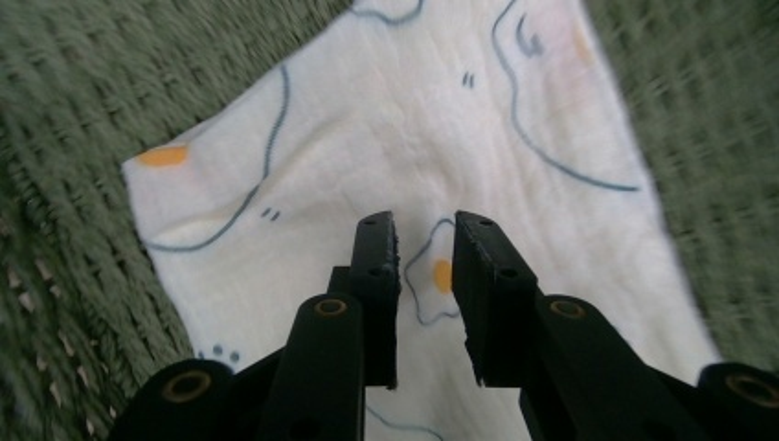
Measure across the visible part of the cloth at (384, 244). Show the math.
True size ≈ 14.5 cm
Edges: (185, 319), (635, 150)
Size in pixels = √((635 − 185)² + (319 − 150)²) = 481 px
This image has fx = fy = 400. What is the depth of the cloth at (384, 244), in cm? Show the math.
Depth = focal length × true size / size in pixels = 400 × 14.5 / 481 = 12.1 cm
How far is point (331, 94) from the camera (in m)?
0.11
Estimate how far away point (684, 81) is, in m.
0.13
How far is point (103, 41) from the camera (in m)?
0.14
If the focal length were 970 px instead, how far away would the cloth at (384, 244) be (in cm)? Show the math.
Depth = focal length × true size / size in pixels = 970 × 14.5 / 481 = 29.2 cm
